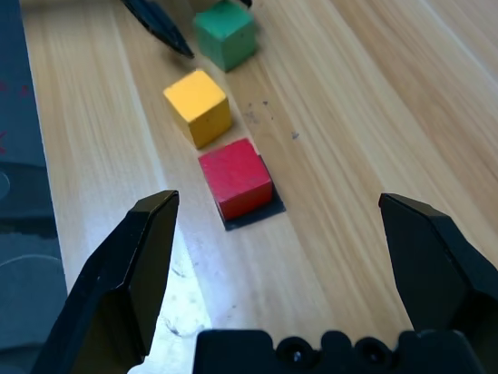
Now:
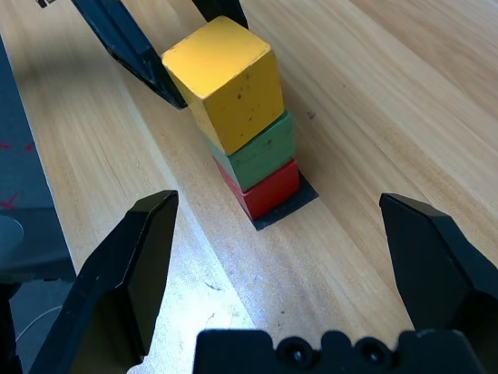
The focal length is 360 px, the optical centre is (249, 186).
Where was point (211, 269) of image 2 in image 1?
[179, 257]
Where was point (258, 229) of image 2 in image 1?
[227, 229]
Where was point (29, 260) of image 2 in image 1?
[12, 213]
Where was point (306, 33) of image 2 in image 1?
[307, 55]
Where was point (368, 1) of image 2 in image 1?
[370, 36]
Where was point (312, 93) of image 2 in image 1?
[300, 115]
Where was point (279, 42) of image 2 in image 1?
[281, 60]
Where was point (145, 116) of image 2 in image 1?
[145, 104]
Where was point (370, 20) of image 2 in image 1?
[367, 55]
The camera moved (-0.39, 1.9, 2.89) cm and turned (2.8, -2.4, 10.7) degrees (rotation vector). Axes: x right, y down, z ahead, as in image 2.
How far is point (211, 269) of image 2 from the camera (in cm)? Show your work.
Match in image 1: (179, 257)
Lens distortion: small
With the camera's turn undone = (179, 257) rotated by (-2.8, 2.4, -10.7) degrees = (210, 285)
Shift in y = 285 − 269 = 16 px
Pixels from centre = 285 − 186 = 99 px
Depth = (focal length × move down − pixels from centre × move ahead) ÷ shift = (360 × 1.9 − 99 × 2.89) ÷ 16 = (684 − 286.11) ÷ 16 = 397.89 ÷ 16 = 24.9 cm
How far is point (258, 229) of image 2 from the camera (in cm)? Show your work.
Match in image 1: (227, 229)
Lens distortion: small
With the camera's turn undone = (227, 229) rotated by (-2.8, 2.4, -10.7) degrees = (252, 249)
Shift in y = 249 − 229 = 20 px
Pixels from centre = 249 − 186 = 63 px
Depth = (focal length × move down − pixels from centre × move ahead) ÷ shift = (360 × 1.9 − 63 × 2.89) ÷ 20 = (684 − 182.07) ÷ 20 = 501.93 ÷ 20 = 25.1 cm
